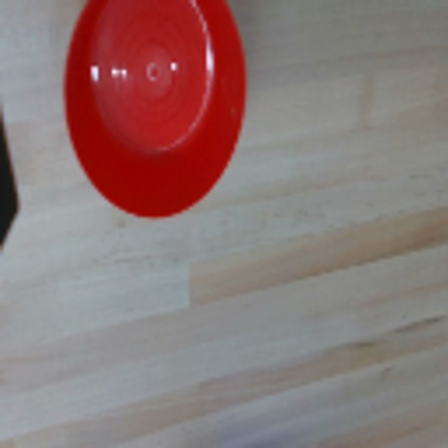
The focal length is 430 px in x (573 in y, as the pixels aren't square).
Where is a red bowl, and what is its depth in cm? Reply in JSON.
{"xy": [155, 106], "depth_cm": 32.3}
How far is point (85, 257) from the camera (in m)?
0.353
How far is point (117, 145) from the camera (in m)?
0.322
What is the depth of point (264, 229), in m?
0.388
